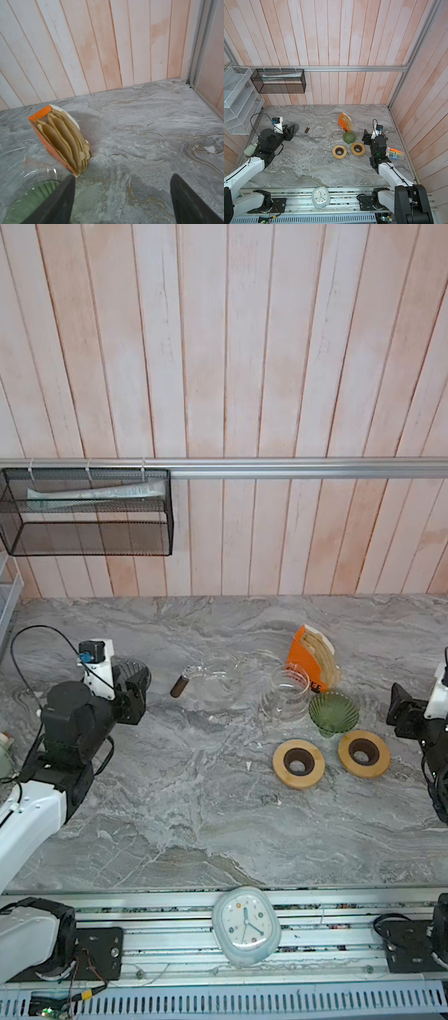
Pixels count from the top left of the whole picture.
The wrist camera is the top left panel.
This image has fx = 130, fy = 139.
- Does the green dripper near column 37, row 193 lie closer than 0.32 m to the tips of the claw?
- Yes
